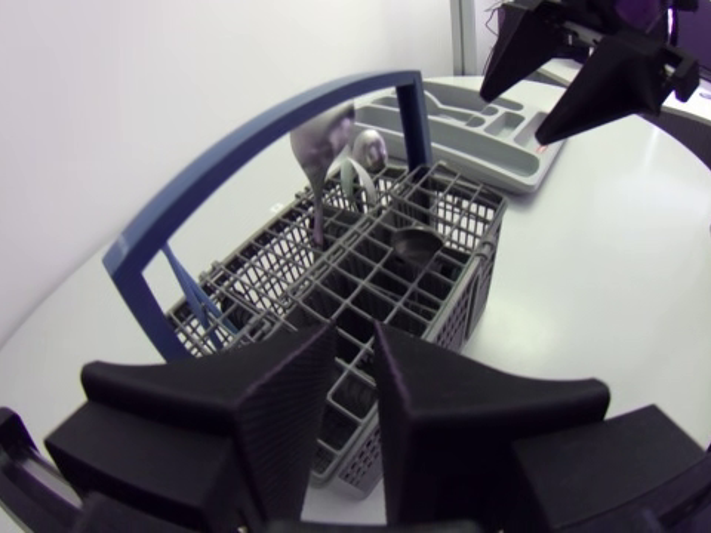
How far back from the lens is the point at x=596, y=166? Use cm. Reply in plain English. From the lens, the point at x=596, y=166 is about 43 centimeters away.
Find the depth of the point at x=350, y=91. Use cm. Reply in plain English. The point at x=350, y=91 lies at roughly 15 centimeters from the camera.
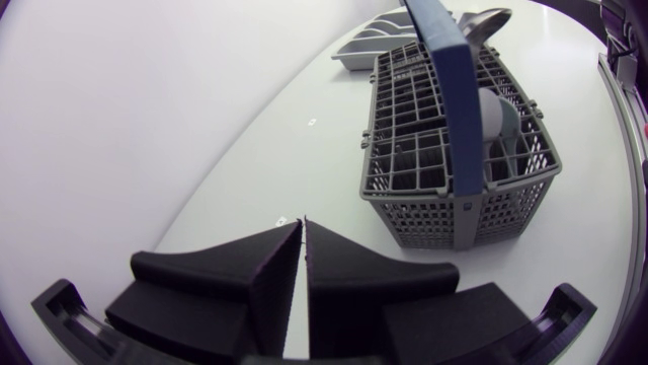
How far back from the lens is the point at x=189, y=174? Use cm. Reply in plain English. From the lens, the point at x=189, y=174 is about 59 centimeters away.
Find the depth of the point at x=339, y=108. Use cm. Reply in plain English. The point at x=339, y=108 lies at roughly 47 centimeters from the camera.
